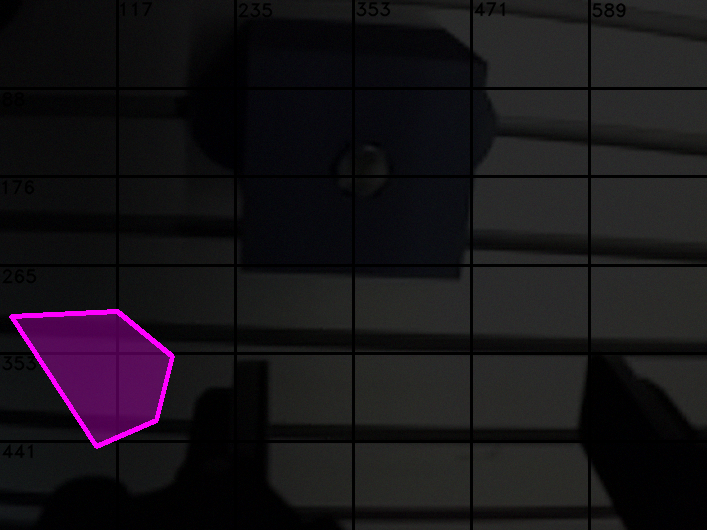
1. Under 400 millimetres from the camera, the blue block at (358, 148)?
yes
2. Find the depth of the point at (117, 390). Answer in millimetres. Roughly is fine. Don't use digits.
three hundred eighty-two millimetres
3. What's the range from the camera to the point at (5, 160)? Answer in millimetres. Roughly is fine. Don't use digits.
three hundred thirty-three millimetres
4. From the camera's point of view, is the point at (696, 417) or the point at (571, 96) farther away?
the point at (696, 417)
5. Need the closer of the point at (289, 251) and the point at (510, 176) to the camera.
the point at (289, 251)
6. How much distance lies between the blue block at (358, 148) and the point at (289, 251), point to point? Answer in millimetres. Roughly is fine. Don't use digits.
forty-one millimetres
